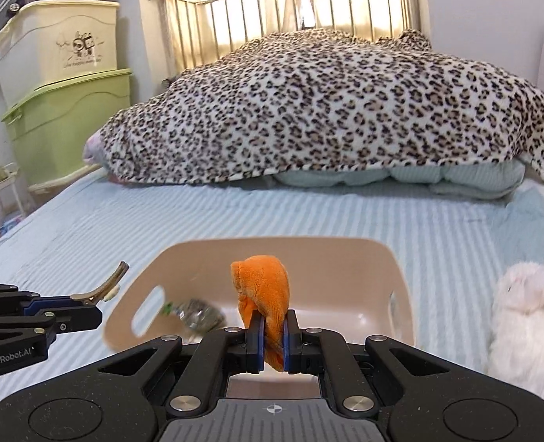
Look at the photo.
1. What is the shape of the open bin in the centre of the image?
The bin is roughly rectangular with rounded corners.
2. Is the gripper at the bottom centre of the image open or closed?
Closed, gripping a cloth
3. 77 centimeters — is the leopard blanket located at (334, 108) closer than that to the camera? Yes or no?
yes
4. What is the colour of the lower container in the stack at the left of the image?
Light green
